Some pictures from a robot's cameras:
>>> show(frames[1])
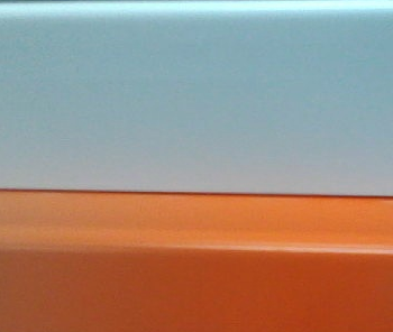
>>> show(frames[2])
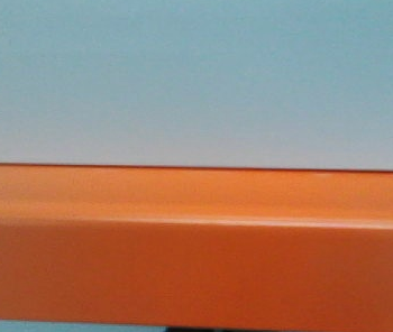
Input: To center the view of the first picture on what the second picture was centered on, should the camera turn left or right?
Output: right
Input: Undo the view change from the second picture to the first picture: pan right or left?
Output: right
